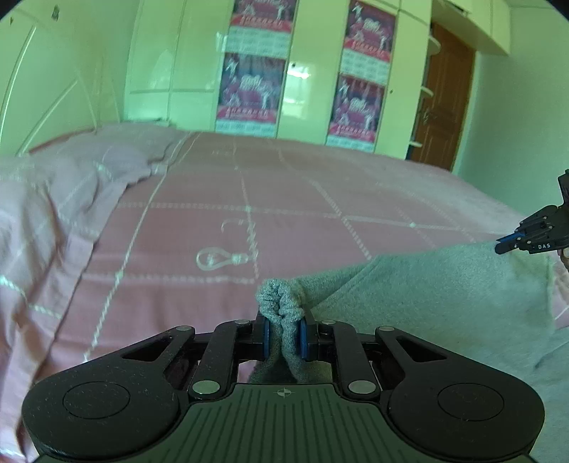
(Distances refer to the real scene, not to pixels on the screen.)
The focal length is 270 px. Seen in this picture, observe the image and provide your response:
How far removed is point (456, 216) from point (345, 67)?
1.45 m

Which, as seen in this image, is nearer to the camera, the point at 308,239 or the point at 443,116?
the point at 308,239

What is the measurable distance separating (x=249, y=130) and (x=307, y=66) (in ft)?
1.91

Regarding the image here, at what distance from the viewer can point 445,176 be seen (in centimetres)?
118.8

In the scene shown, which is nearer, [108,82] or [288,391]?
[288,391]

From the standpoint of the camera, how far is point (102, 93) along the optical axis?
875 mm

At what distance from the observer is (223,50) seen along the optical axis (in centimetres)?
125.8

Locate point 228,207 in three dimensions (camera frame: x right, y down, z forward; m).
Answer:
(-0.086, -0.064, 0.397)

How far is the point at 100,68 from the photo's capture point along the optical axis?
0.77 meters

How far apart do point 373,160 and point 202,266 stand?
1.02m

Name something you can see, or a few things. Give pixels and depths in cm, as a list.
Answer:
- bed [285,214]: 40.7 cm

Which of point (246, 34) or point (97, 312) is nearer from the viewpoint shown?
point (97, 312)

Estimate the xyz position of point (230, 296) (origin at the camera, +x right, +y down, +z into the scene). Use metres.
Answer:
(-0.051, 0.044, 0.245)

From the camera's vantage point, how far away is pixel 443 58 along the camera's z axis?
191.3cm

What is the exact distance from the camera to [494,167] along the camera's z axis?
2198 mm

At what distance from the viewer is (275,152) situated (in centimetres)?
84.3

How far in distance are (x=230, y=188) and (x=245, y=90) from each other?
1.32 metres

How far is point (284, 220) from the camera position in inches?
15.41
